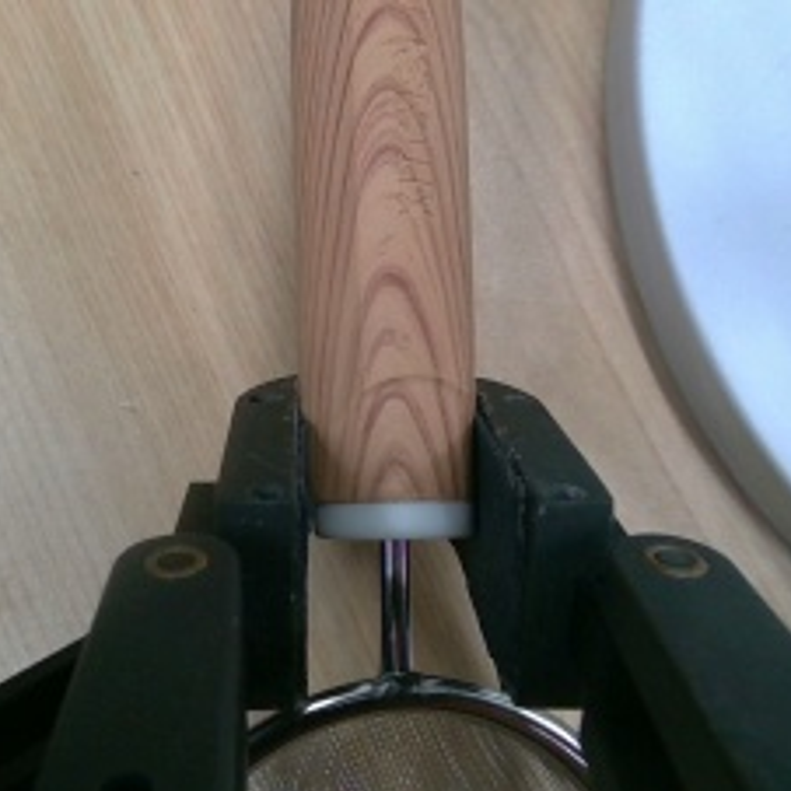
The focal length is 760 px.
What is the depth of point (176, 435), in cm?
12.1
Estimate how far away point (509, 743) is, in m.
0.104
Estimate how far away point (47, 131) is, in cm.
12.6
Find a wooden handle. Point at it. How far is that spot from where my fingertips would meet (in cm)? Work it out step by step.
Where the fingertips would meet: at (397, 464), depth ≈ 11.2 cm
Wooden handle: at (379, 47), depth ≈ 8.9 cm
Forward = object depth − fingertip depth = 8.9 − 11.2 = -2.3 cm
Right of the fingertips ≈ -0.4 cm
Down from the fingertips ≈ -5.0 cm
Distance = √(forward² + right² + down²) = √((-2.3)² + (-0.4)² + (-5.0)²) = 5.5 cm
